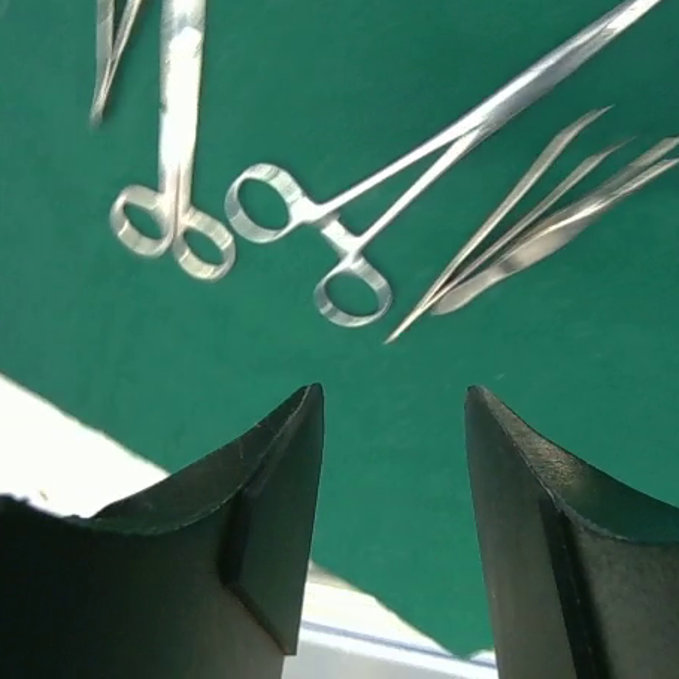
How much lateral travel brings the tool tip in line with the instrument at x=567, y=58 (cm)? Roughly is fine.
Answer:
For the instrument at x=567, y=58: 5 centimetres right.
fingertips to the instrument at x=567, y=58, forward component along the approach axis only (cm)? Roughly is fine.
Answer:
The instrument at x=567, y=58: 8 centimetres.
